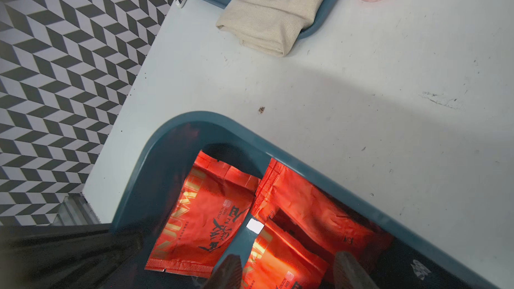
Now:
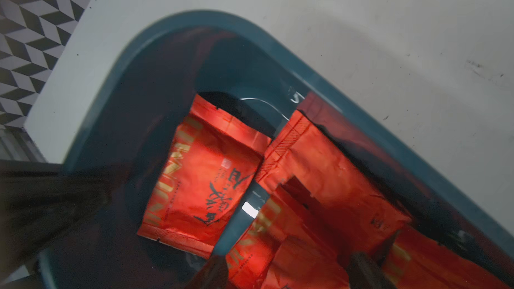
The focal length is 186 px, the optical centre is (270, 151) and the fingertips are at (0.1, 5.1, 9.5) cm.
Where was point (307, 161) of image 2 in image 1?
[288, 194]
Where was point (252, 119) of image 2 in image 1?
[245, 163]
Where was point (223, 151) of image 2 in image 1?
[224, 193]
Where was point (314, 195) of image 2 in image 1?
[296, 221]
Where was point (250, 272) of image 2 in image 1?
out of view
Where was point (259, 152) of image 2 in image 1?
[252, 190]
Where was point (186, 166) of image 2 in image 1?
[194, 209]
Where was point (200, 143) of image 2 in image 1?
[205, 189]
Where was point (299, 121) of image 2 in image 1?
[276, 164]
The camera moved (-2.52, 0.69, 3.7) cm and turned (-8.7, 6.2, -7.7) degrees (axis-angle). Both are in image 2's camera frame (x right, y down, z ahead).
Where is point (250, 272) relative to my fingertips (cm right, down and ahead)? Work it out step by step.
Same point in image 1: out of view, so can't triangulate
Estimated depth ≈ 12.4 cm
Right of the camera ≈ -1.4 cm
Down from the camera ≈ 7.5 cm
Offset = (right, down, depth) - fingertips = (-1.4, 7.5, 12.4) - (0.1, 5.1, 9.5) = (-1.5, 2.4, 2.9) cm
Between the fingers? no
